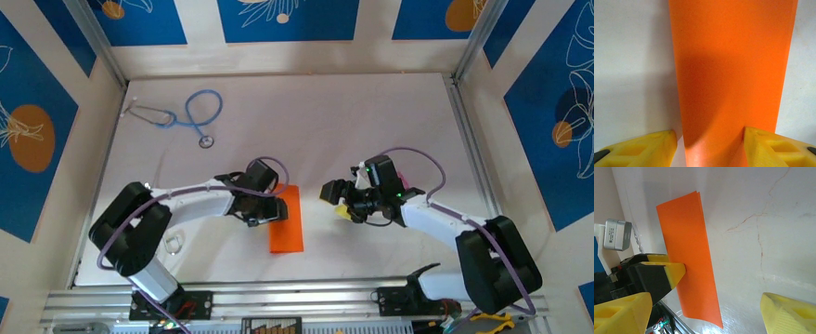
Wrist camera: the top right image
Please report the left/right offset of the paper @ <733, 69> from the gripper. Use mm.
Looks like 14 millimeters to the right.
